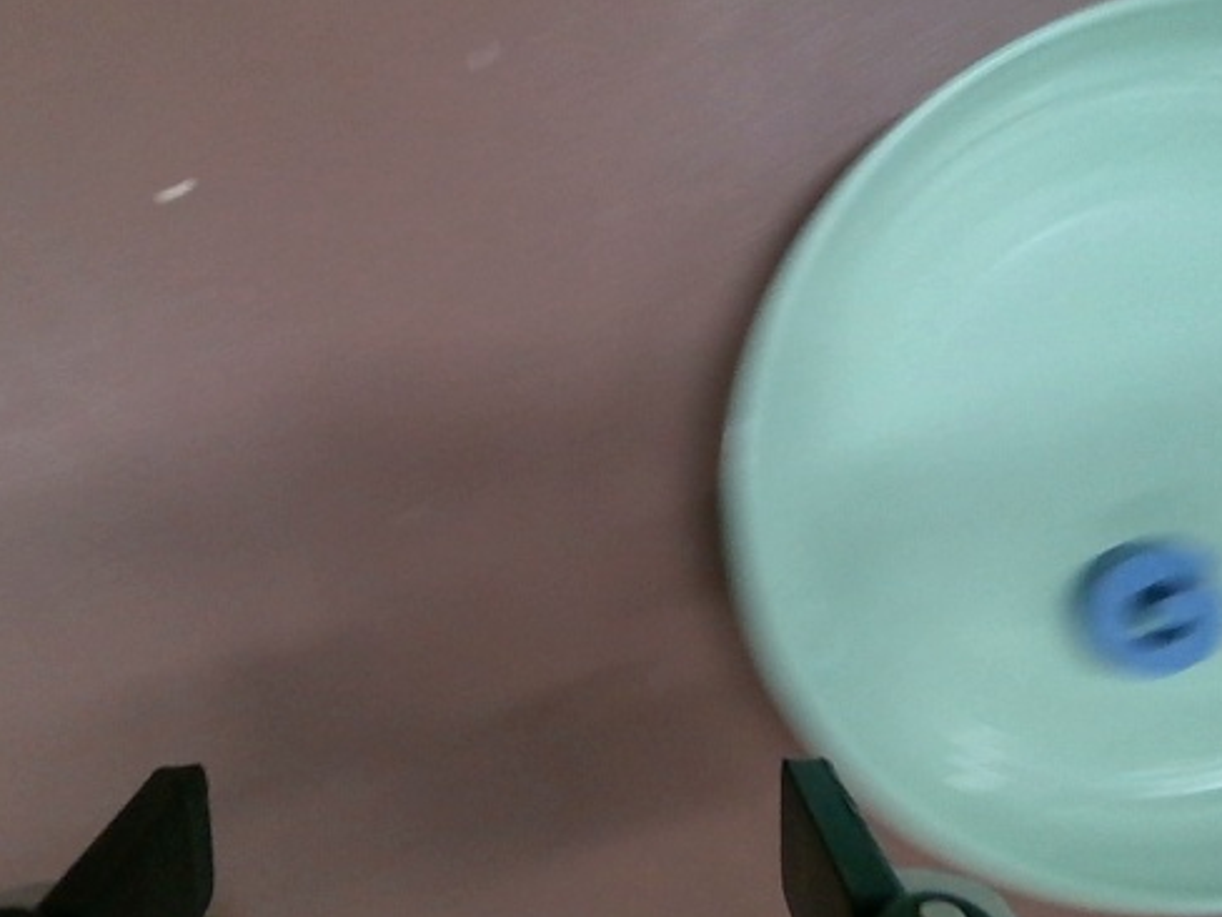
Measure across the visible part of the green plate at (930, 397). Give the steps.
Real span ≈ 18.6 cm
Edges: (1036, 33), (1036, 893)
Span in pixels = 893 − 33 = 860 px
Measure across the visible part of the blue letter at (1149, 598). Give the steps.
Real span ≈ 3.2 cm
Edges: (1149, 542), (1149, 675)
Span in pixels = 675 − 542 = 133 px
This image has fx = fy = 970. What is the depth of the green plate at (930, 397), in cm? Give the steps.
Distance from the camera = focal length × real span / span in pixels = 970 × 18.6 / 860 = 21.0 cm
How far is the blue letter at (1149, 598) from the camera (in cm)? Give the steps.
Distance from the camera = focal length × real span / span in pixels = 970 × 3.2 / 133 = 23.3 cm
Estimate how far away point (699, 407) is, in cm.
23.0
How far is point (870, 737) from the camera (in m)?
0.22
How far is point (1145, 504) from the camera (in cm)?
22.2
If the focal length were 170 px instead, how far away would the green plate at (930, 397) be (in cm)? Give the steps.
Distance from the camera = focal length × real span / span in pixels = 170 × 18.6 / 860 = 3.7 cm
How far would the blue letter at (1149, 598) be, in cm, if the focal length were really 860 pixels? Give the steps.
Distance from the camera = focal length × real span / span in pixels = 860 × 3.2 / 133 = 20.7 cm
